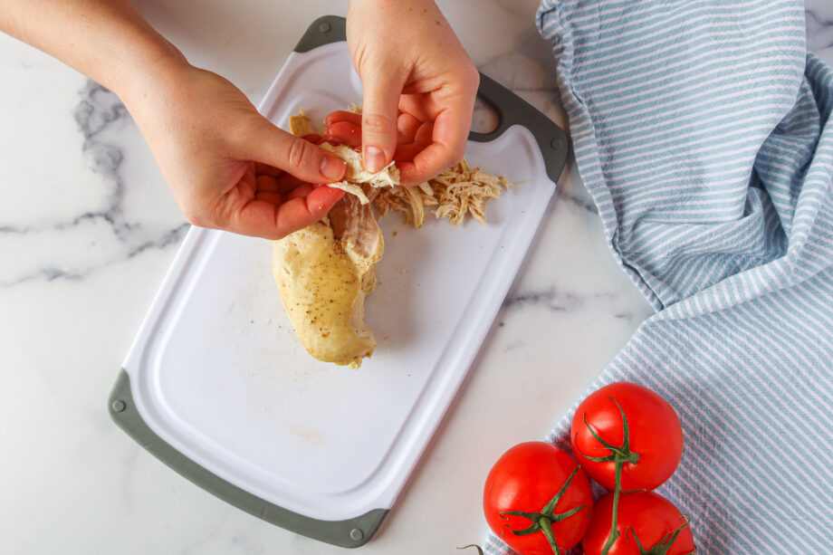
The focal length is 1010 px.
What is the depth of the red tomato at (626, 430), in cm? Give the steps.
Edges: (570, 436), (683, 436)
Actual size: about 7.2 cm
Apparent size = 683 - 570 = 113 px
Depth = focal length * actual size / apparent size = 1010 * 7.2 / 113 = 64.4 cm
